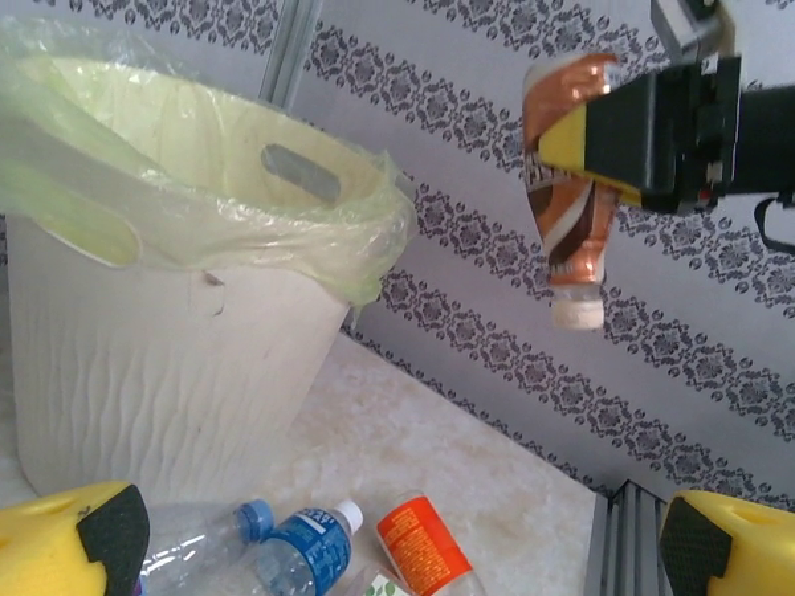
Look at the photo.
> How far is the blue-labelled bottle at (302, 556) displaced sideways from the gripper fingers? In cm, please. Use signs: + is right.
-7.3
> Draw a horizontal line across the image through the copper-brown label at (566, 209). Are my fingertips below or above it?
Below.
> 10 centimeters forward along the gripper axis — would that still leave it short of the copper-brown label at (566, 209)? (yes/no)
Yes.
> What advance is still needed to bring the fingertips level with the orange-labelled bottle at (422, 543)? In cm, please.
24.1
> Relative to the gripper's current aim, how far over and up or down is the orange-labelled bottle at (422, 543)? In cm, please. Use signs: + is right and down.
[1.6, 28.6]
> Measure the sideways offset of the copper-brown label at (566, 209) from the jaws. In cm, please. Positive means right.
9.8
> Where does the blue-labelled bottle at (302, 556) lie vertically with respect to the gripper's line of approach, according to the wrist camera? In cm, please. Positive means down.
25.1
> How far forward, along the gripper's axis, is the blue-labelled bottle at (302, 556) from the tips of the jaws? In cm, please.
19.7
